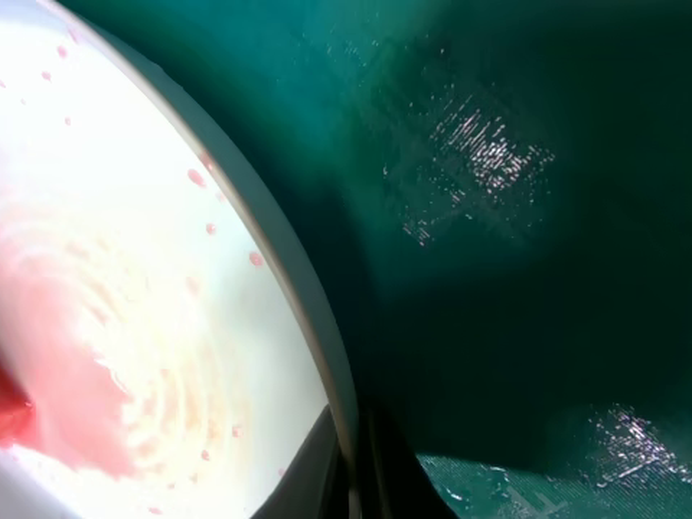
How far off is the surface at (103, 413) from whoever took this picture (centimeters)? Roughly is fine.
Answer: 14
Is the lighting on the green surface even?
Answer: No, it has dark shadows and bright glare
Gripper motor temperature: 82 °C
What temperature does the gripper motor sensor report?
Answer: 82 °C
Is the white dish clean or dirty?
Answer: Dirty, with reddish stains and spots
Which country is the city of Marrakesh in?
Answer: Morocco
Find the depth of the surface at (45, 490). Report lengths in centimeters. Roughly is fine.
Answer: 17
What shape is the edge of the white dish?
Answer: The edge of the white dish is curved, like part of a circle.
How far is the surface at (537, 283) from me, looking through this camera (centimeters)? Roughly is fine.
Answer: 8
Give the depth of the plate @ (114, 289) relative to the camera. Report lengths in centimeters. Roughly is fine.
Answer: 12
